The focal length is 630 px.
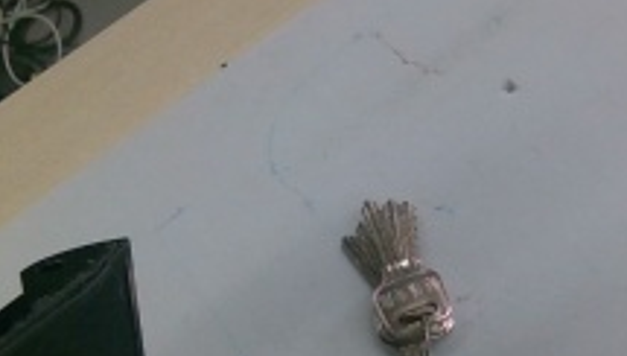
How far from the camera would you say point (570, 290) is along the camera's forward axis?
0.678 feet

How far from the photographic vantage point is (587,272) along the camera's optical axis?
8.19 inches

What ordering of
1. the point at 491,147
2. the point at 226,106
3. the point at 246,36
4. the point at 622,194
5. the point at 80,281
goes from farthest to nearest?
the point at 246,36 → the point at 226,106 → the point at 491,147 → the point at 622,194 → the point at 80,281

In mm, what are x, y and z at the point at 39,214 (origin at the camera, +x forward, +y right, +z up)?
(270, -111, -15)

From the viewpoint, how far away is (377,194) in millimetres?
240

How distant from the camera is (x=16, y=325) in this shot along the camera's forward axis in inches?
2.67

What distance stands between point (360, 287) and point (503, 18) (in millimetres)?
129

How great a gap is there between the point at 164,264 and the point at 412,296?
97 millimetres

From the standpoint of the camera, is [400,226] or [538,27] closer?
[400,226]

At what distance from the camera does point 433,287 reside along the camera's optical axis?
0.704 ft

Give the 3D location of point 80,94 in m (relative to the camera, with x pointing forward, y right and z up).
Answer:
(0.322, -0.111, 0.039)

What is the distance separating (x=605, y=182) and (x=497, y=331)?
6.9cm

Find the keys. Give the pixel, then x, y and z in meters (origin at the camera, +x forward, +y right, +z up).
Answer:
(400, 287), at (0.216, 0.031, -0.038)

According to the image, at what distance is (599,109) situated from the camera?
0.235 metres

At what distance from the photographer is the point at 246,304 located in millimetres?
231

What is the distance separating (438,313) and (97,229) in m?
0.140

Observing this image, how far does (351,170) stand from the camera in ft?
0.811

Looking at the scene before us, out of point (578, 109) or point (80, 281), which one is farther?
point (578, 109)
